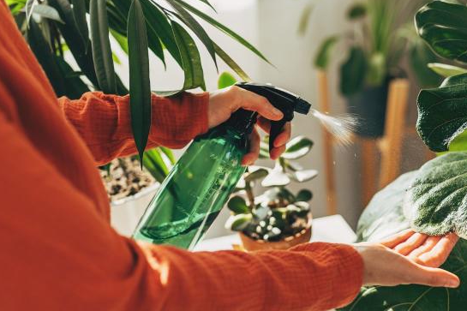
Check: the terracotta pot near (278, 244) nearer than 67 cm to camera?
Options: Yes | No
No
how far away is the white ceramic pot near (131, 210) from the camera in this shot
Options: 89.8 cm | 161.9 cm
161.9 cm
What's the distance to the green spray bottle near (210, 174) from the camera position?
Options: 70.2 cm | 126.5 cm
126.5 cm
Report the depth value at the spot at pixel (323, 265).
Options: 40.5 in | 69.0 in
40.5 in
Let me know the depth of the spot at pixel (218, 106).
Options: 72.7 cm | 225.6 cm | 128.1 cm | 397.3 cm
128.1 cm
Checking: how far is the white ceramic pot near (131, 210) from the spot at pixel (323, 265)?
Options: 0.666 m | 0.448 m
0.666 m
